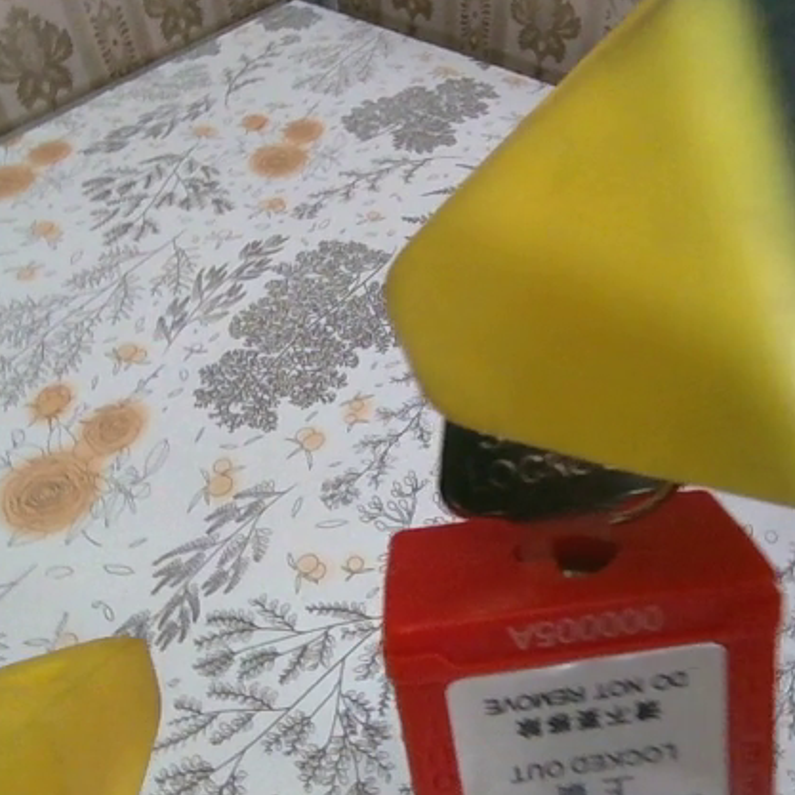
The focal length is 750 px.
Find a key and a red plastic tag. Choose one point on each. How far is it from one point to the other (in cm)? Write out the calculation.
Key: at (532, 479), depth ≈ 7.1 cm
Red plastic tag: at (580, 605), depth ≈ 7.1 cm
Gap across the image ≈ 1.3 cm
Depth gap = 7.1 - 7.1 = 0.0 cm
Straight-line distance = √(gap across the image² + depth gap²) = √(1.3² + 0.0²) = 1.3 cm
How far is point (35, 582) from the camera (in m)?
0.311
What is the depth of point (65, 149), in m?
0.520
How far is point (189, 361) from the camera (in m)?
0.395
